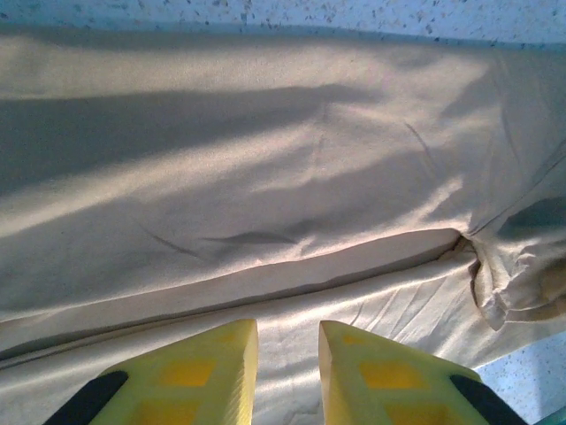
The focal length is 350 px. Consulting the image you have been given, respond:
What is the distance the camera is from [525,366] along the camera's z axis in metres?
0.301

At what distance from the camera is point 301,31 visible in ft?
0.493

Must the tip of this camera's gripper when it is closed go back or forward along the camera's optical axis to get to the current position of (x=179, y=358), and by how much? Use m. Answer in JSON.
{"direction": "back", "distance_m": 0.023}

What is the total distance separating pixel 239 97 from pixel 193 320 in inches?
4.06

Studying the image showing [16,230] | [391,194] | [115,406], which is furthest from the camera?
[391,194]

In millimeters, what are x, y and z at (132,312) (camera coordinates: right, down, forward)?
(-66, 44, 150)

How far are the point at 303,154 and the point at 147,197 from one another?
73mm

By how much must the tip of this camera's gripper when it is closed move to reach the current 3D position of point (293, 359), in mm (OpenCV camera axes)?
(4, 48, 99)

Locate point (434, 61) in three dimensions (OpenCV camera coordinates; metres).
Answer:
(0.081, -0.081, 0.183)

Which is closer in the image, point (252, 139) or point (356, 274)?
point (252, 139)

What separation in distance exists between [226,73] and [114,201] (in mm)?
69

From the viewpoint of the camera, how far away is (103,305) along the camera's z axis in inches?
5.68

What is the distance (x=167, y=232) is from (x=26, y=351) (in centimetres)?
7.2

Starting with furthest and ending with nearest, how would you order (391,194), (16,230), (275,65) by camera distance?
(391,194) > (275,65) > (16,230)

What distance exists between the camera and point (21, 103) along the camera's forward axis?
0.117m

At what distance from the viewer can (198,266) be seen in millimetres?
157

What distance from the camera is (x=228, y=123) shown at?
5.79 inches

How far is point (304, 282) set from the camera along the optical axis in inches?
7.22

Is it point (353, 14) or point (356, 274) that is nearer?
point (353, 14)

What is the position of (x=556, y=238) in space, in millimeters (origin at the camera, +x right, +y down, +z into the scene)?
(191, 19, 238)

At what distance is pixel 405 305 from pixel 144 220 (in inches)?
6.52

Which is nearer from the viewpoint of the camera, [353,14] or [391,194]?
[353,14]

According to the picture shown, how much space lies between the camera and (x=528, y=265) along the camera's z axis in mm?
242

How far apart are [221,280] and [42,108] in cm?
9.9

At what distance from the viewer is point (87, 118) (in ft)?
0.414

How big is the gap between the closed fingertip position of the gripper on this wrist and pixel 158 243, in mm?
80

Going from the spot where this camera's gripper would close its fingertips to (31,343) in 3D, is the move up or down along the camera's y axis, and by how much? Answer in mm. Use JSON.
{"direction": "down", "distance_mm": 18}
